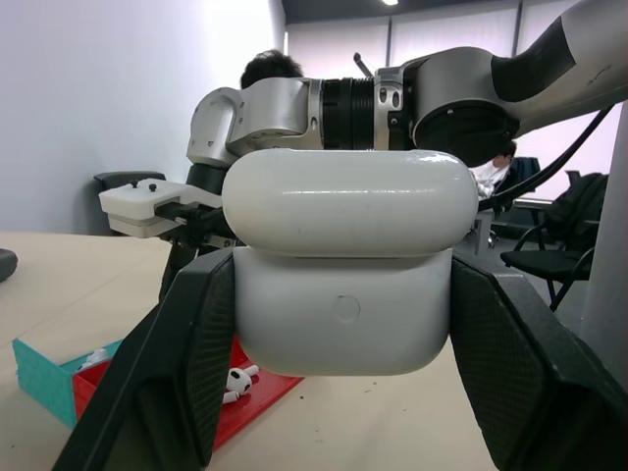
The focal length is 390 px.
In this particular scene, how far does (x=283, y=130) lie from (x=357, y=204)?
21.5 cm

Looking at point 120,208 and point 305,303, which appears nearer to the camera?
point 305,303

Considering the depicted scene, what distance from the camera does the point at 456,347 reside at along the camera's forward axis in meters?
0.09

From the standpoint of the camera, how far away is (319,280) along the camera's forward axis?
3.34 inches

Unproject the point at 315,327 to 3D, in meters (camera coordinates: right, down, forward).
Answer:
(0.000, 0.020, 0.085)

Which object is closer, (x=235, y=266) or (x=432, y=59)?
(x=235, y=266)

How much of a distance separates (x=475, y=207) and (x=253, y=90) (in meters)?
0.25

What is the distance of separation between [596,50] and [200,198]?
0.872 ft

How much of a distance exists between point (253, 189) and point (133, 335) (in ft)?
0.11

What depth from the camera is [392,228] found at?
77mm

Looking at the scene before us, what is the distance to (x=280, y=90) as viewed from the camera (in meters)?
0.28

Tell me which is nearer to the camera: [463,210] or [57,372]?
[463,210]

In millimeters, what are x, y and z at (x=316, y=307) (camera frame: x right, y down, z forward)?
(1, 16, 85)

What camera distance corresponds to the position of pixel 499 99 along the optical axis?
271 millimetres

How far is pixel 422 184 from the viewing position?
7.8cm

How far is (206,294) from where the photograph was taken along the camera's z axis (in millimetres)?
73

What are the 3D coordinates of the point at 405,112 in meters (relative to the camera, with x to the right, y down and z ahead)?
(0.070, -0.094, 0.290)

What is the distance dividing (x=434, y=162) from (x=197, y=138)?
25.8 cm

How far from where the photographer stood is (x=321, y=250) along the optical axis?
0.08m

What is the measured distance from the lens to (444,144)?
28.9 cm
